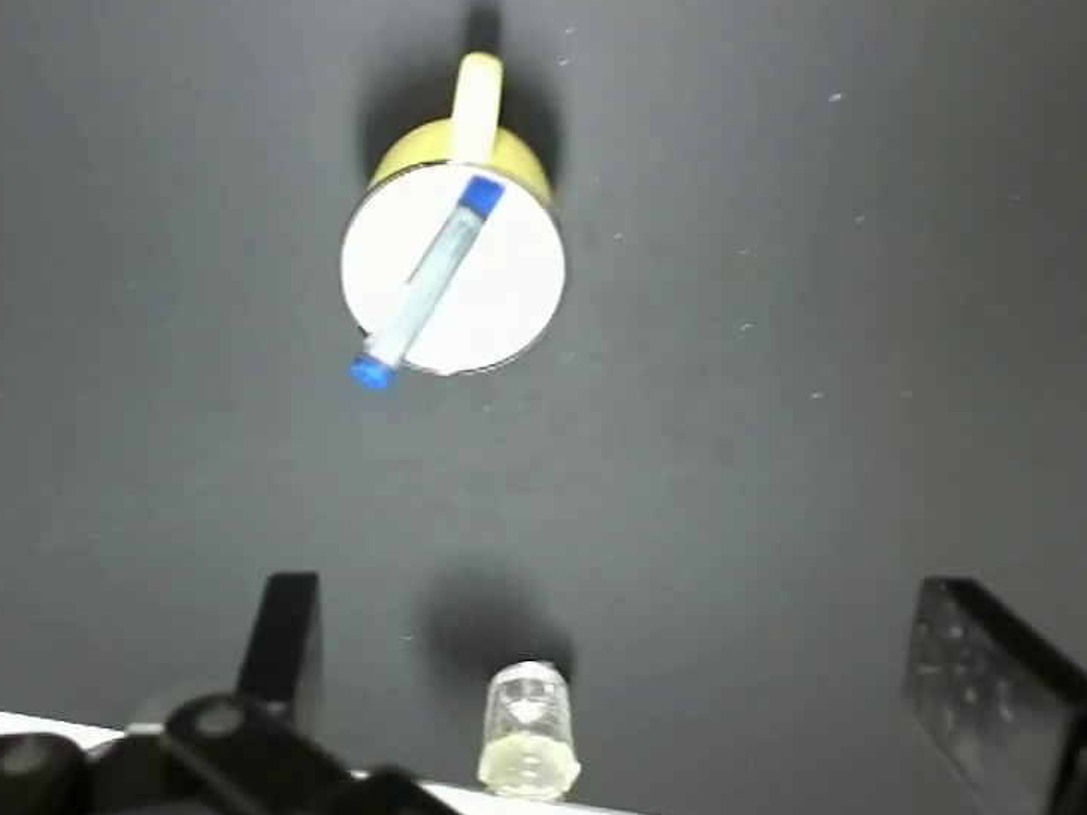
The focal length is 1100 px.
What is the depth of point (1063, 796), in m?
0.13
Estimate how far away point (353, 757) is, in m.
0.76
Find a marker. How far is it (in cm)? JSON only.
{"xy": [427, 284], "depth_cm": 45.2}
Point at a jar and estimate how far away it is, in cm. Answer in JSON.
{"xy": [527, 732], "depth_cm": 63.5}
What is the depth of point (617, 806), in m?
0.76
